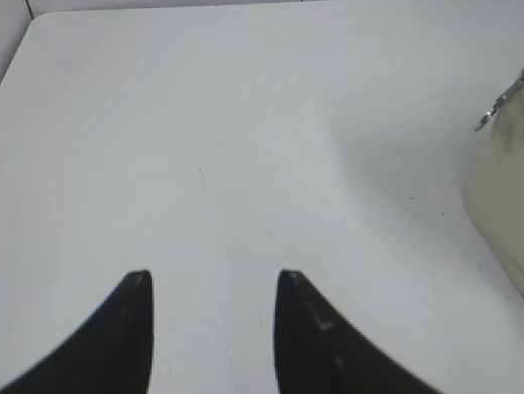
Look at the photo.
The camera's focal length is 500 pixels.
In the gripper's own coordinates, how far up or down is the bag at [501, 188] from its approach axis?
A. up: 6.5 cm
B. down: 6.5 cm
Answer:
B.
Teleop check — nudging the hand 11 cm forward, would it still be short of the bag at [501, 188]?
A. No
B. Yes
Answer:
B.
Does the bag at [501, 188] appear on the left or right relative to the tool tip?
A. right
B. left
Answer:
A.
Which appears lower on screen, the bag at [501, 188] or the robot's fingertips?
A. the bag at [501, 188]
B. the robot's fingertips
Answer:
B.
